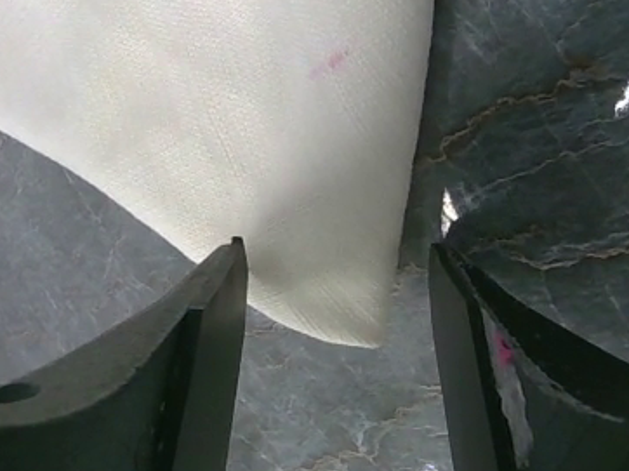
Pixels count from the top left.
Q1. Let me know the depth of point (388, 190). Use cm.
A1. I'd say 13.8cm.

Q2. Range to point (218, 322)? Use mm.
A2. 115mm or so.

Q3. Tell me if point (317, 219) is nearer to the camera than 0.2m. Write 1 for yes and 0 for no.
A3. 1

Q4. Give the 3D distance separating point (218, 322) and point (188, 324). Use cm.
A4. Estimated: 1.4cm.

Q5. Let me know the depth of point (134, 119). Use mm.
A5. Depth: 177mm.

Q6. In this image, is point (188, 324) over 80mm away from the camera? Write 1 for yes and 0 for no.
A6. 1

